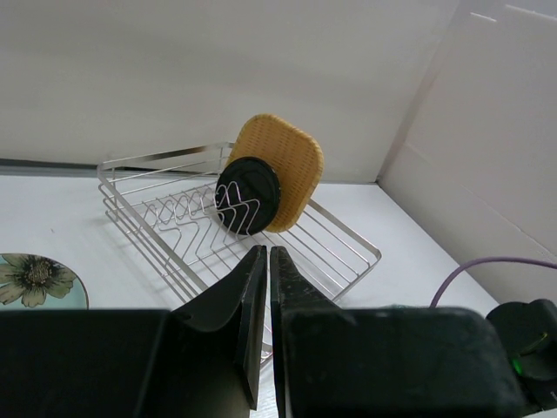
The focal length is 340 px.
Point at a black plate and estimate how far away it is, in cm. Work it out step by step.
Pixel: (248, 194)
Edge pixels: (247, 157), (247, 235)
Size in pixels = 235 − 157 = 78 px
Actual size ≈ 14.8 cm
Distance from the camera = focal length × actual size ÷ size in pixels = 340 × 14.8 ÷ 78 = 64.5 cm
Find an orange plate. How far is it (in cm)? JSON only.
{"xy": [283, 166], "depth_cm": 63.5}
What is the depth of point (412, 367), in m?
0.031
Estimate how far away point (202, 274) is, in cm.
57.0
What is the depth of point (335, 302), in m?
0.612
